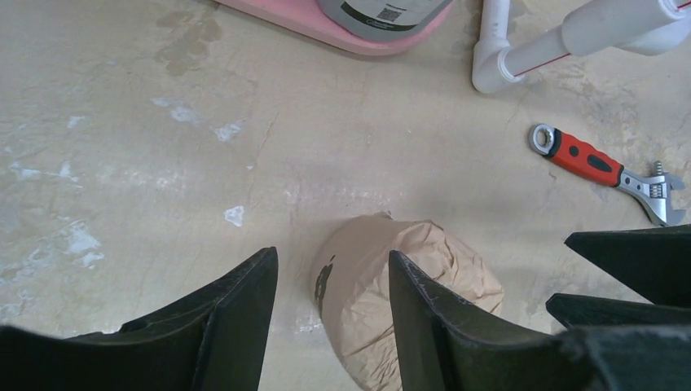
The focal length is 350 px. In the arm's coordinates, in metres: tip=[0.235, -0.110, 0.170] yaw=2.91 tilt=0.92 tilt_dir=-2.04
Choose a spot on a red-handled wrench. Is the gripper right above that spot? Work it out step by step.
Red-handled wrench: at (574, 155)
Going straight down, the gripper lands at: (283, 233)
Error right in the picture ≈ 0.322 m
Error up in the picture ≈ 0.087 m
Picture right, in the arm's axes = (cos(yaw), sin(yaw)) = (cos(2.91), sin(2.91)) = (-0.973, 0.230)
Picture up, in the arm's axes = (-sin(yaw), cos(yaw)) = (-0.230, -0.973)
Move = error right × picture right + error up × picture up = 0.322 × (-0.973, 0.230) + 0.087 × (-0.230, -0.973) = (-0.333, -0.011) m
Target = tip + move = (0.235, -0.110) + (-0.333, -0.011) = (-0.098, -0.121) m
Length of the move = √((-0.333)² + (-0.011)²) = 0.333 m
Lined up (within 0.02 m)? 0.333 ≥ 0.02, so no
